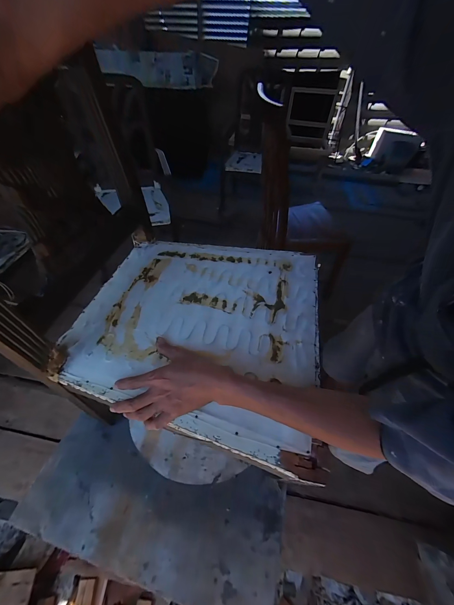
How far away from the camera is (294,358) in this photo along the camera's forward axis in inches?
16.73

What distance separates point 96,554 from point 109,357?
1.695ft

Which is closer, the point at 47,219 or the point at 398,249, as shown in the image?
the point at 47,219

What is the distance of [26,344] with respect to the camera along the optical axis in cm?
35.5

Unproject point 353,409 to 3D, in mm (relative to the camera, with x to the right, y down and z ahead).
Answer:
(165, 139, 309)

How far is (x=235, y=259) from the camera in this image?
57.5 centimetres

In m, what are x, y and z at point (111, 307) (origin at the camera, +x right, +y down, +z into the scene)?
(-0.236, 0.009, 0.485)

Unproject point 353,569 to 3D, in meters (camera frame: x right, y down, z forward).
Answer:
(0.438, 0.925, 0.825)

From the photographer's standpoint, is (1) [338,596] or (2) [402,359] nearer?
(2) [402,359]

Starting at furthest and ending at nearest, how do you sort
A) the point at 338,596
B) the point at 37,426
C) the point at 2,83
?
the point at 37,426
the point at 338,596
the point at 2,83

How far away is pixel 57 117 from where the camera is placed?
14.42 inches

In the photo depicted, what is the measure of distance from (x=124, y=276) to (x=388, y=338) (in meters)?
0.616

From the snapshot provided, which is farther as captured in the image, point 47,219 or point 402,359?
point 402,359

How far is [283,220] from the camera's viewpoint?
160.0 centimetres

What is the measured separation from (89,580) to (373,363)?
1.234m

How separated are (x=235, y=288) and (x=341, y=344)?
0.555m

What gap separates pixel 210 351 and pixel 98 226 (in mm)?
323

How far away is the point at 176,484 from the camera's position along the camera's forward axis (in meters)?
0.637

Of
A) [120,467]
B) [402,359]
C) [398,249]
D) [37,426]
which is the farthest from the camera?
[398,249]

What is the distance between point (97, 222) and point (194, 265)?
21.0cm

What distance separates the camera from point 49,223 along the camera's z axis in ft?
1.180

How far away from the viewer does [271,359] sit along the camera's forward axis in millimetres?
416

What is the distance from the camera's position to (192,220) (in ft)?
7.465
